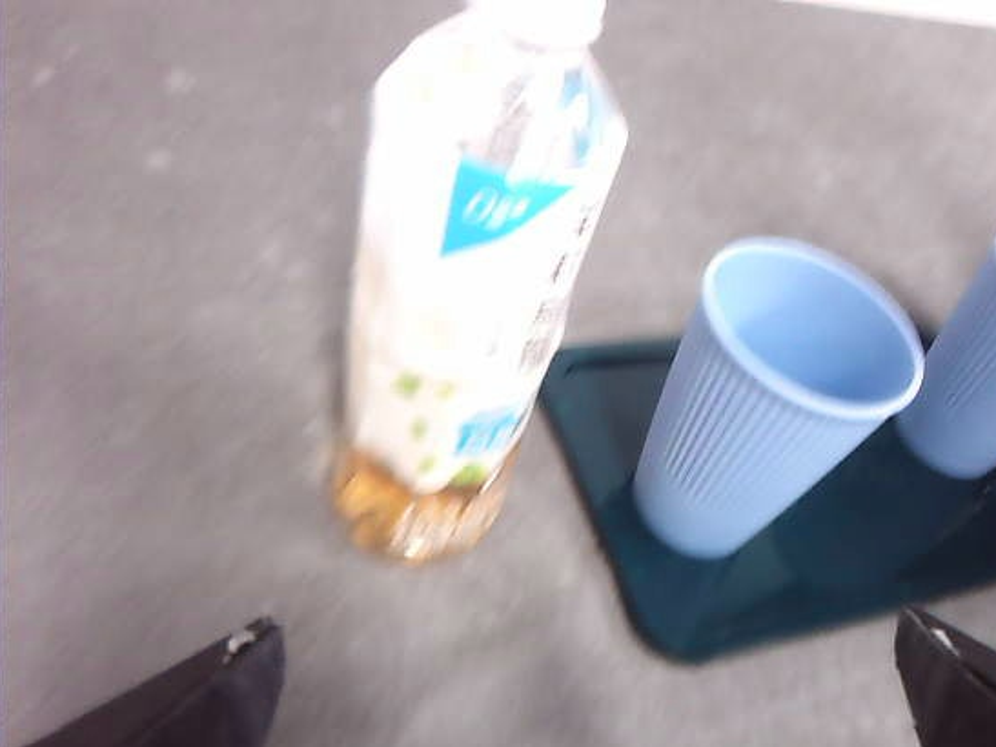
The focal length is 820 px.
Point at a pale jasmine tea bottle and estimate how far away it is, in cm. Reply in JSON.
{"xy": [481, 274], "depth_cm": 20.7}
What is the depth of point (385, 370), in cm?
23.7
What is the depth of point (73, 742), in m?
0.086
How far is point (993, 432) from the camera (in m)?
0.396
